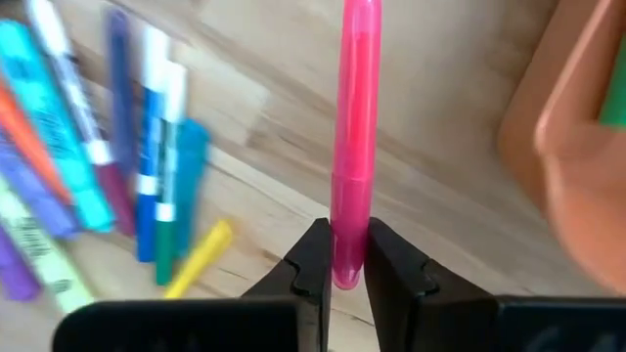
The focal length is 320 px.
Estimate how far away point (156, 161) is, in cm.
18.0
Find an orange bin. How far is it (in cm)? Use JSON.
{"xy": [561, 151], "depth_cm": 16.2}
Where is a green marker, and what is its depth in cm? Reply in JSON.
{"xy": [177, 71], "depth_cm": 17.2}
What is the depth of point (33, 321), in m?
0.24
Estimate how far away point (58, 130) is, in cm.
17.6
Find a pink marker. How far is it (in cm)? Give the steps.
Position in the image: (359, 65)
Edges: (335, 143), (374, 145)
Size in the image = sqrt((374 - 335)^2 + (145 - 143)^2) = 39 px
Physical size: about 1.1 cm
Depth = focal length * physical size / size in the image = 320 * 1.1 / 39 = 9.0 cm
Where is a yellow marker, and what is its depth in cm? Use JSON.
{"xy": [207, 252], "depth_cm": 19.3}
